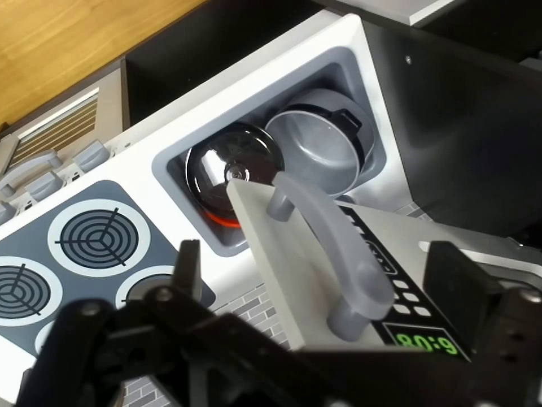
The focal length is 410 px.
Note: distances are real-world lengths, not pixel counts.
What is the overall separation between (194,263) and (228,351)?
0.05 metres

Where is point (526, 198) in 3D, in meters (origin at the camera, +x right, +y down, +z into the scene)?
(0.204, -0.004, 0.351)

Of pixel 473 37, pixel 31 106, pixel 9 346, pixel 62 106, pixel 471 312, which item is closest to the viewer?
pixel 471 312

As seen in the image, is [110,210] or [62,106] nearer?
[110,210]

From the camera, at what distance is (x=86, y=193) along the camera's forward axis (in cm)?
44.8

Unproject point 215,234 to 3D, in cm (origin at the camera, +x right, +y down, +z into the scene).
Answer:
(-7.3, 4.1, 54.3)

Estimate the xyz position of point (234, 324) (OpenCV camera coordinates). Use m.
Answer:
(-0.009, 0.028, 0.094)

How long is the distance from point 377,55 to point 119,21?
58.1 cm

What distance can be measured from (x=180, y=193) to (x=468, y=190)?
0.31 meters

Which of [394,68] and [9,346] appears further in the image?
[9,346]

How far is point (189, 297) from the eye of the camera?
11.3cm

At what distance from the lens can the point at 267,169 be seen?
52.8 cm

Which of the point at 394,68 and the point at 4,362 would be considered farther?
the point at 4,362

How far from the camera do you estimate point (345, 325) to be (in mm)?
153

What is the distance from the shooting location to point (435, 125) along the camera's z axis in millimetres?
439

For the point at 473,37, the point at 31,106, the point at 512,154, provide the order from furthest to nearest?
the point at 31,106 → the point at 473,37 → the point at 512,154

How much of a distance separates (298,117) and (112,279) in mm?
324

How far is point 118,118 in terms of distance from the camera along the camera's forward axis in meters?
0.58

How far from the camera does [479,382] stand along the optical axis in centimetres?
7.9

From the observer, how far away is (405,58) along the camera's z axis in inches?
16.52

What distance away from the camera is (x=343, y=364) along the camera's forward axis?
93mm

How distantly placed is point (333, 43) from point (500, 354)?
425mm

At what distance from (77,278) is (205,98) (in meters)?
0.28
